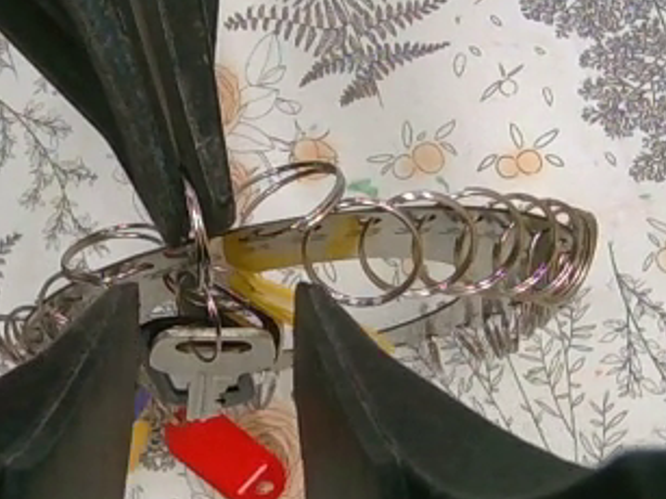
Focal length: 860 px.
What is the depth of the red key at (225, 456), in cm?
28.7
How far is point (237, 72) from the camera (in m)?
0.358
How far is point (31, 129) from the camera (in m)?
0.373
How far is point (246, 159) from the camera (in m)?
0.344
